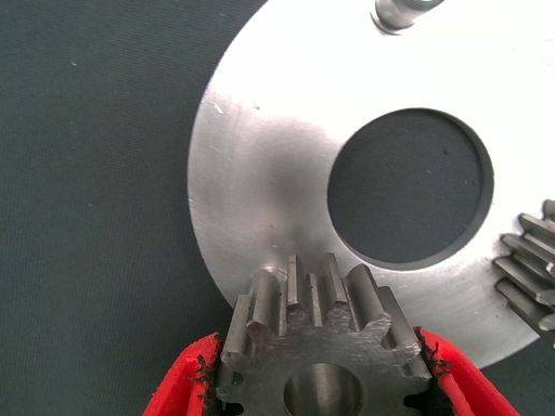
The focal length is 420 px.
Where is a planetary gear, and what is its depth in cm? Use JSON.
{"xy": [322, 360], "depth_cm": 7.8}
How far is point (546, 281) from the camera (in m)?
0.106
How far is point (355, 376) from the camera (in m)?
0.081
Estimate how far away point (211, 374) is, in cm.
8.0
